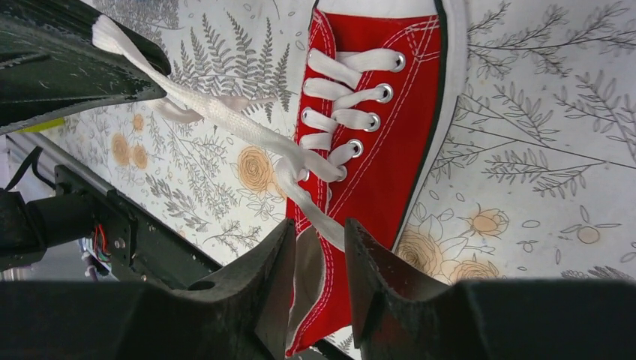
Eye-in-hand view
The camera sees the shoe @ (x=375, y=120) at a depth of 0.17 m.
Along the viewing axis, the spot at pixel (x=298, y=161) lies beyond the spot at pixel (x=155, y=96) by 0.02 m.
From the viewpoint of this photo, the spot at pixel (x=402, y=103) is 0.17 m away.
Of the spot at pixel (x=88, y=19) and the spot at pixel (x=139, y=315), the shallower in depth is the spot at pixel (x=139, y=315).
